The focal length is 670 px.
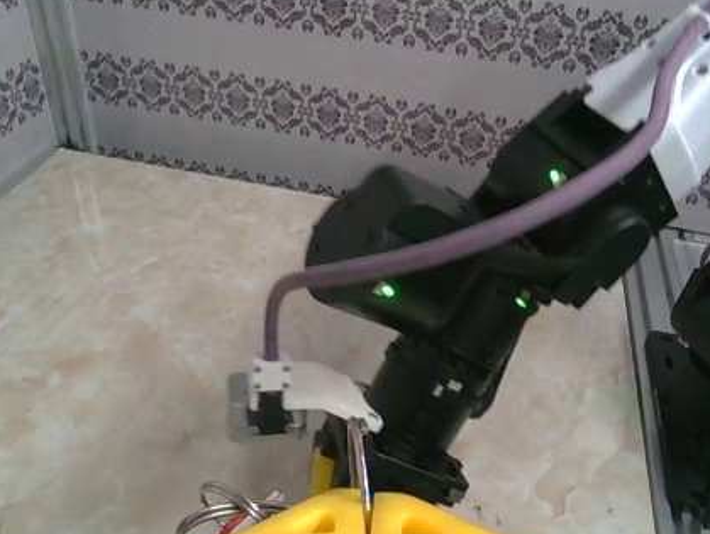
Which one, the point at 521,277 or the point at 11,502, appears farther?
the point at 11,502

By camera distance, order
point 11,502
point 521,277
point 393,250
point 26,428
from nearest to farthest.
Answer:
point 393,250 → point 521,277 → point 11,502 → point 26,428

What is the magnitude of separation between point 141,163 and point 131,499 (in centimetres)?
57.3

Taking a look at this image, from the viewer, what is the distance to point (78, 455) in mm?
498

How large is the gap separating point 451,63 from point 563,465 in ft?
1.504

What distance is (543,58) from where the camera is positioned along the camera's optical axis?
2.399ft

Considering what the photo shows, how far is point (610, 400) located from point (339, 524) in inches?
21.63

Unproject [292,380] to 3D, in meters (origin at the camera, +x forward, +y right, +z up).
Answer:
(0.349, -0.033, -0.060)

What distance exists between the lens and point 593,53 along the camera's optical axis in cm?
71.4

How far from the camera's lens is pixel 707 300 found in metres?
0.487

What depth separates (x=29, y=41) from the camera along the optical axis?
2.720 ft

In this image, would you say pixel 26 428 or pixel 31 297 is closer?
pixel 26 428

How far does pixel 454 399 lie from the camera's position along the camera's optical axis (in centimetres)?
34.6

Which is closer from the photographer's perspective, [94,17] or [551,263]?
[551,263]

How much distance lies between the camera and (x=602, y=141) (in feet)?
1.044

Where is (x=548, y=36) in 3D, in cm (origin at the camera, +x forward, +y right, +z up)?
(71.5, 20.7, 24.7)

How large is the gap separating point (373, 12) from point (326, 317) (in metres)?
0.353

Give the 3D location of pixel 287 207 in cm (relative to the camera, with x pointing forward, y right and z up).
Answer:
(79.0, -7.9, 7.0)

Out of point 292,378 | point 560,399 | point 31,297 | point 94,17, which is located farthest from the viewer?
point 94,17

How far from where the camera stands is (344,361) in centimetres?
59.2

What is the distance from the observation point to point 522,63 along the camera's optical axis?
0.739 m

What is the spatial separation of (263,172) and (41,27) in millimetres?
323

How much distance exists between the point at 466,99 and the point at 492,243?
541 mm
